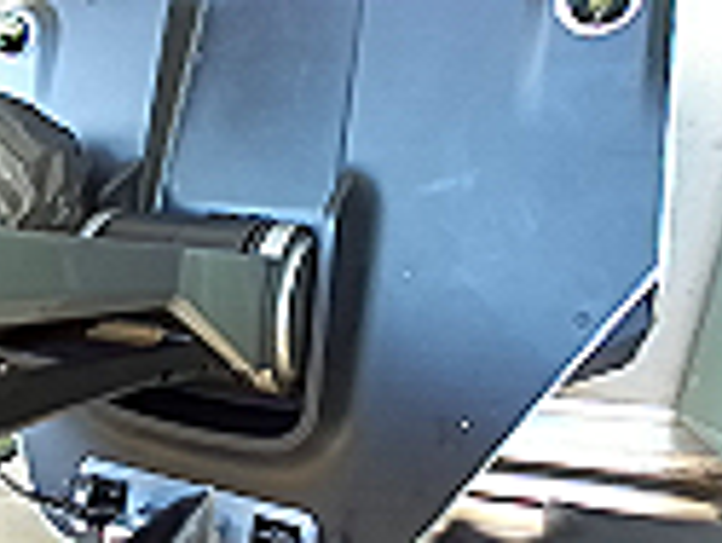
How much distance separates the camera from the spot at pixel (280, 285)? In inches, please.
12.8 in
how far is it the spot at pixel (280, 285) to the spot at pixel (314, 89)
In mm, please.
204 mm
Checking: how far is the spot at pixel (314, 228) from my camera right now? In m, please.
0.365 m
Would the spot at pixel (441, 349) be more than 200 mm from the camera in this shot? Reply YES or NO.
YES
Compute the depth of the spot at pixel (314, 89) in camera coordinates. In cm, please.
44.4 cm
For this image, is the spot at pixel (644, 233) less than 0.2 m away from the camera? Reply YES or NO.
NO
